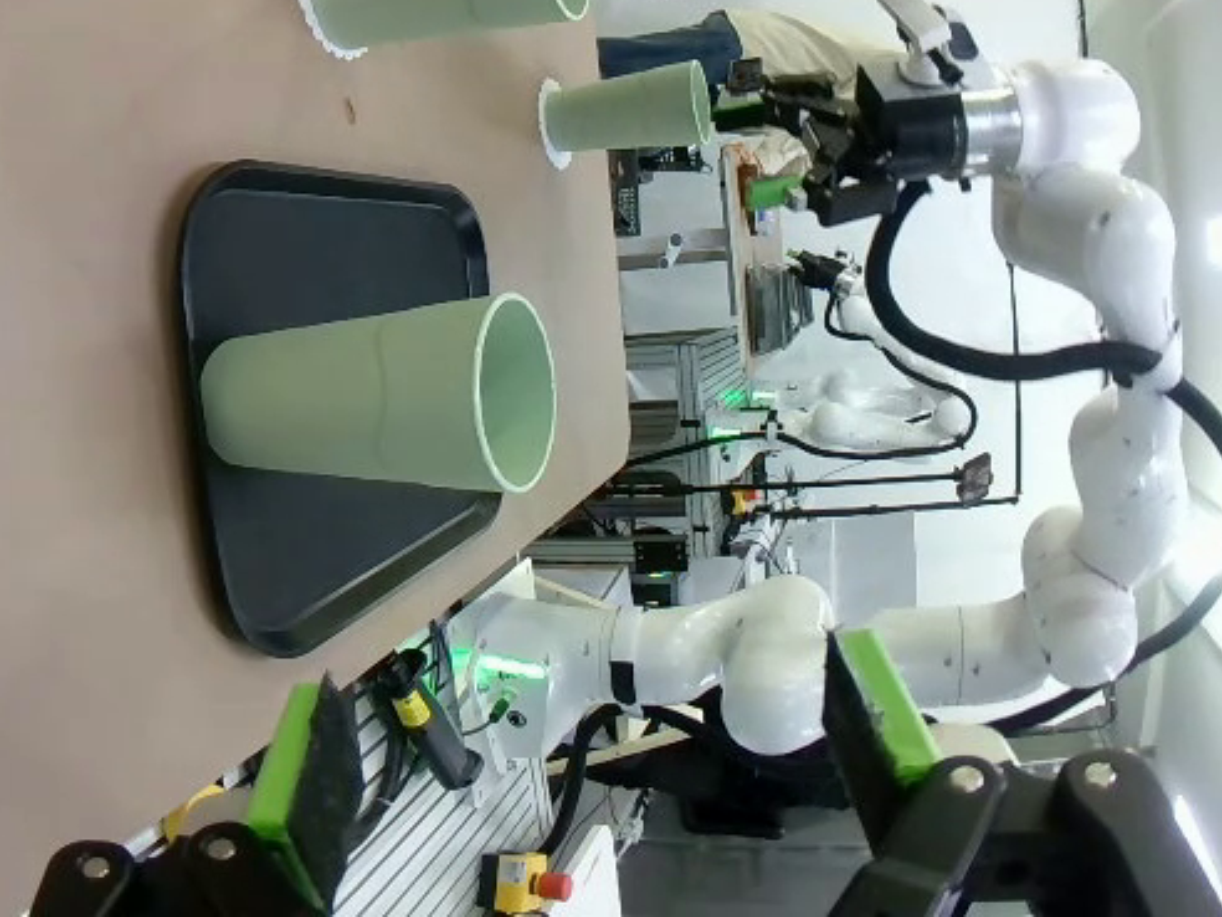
**In the image, to move the cup to the black tray at [289, 247], is the direction down or up?**
up

**Does the cup have a width above 200 millimeters?**
no

**Which way sideways should the black tray at [289, 247] move so that it sits halfway across the photo horizontally?**
right

